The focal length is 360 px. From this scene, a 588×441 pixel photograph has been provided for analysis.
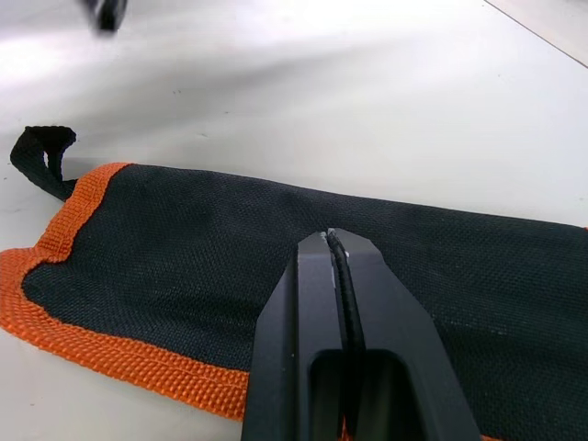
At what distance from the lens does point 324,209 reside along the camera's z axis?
0.414 feet

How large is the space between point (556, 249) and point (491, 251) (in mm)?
22

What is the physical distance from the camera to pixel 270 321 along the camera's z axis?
0.211ft

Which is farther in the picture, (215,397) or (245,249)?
(245,249)

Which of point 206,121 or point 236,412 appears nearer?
point 236,412

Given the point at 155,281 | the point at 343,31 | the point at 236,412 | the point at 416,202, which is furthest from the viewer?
the point at 343,31

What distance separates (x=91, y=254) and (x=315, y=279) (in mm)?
85

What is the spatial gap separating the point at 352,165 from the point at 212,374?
0.328 feet

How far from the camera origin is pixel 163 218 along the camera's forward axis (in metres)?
0.123

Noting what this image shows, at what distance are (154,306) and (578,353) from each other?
11.5 cm

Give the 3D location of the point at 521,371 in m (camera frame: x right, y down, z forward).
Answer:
(0.057, 0.039, 0.089)

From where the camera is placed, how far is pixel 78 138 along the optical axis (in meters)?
0.161

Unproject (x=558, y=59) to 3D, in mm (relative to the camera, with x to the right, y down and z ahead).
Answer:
(161, -97, 215)

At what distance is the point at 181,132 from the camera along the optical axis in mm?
166

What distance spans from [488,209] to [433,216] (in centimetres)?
3.4

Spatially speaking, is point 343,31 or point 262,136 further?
point 343,31

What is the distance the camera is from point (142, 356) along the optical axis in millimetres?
92

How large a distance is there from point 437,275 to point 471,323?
1.8 centimetres

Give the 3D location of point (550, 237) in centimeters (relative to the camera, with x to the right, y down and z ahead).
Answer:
(8.6, 0.6, 11.9)

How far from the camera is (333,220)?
4.88 inches

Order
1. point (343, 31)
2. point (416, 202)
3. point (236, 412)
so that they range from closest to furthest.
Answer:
point (236, 412), point (416, 202), point (343, 31)

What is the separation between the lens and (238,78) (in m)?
0.190

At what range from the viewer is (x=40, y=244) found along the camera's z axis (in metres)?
0.120
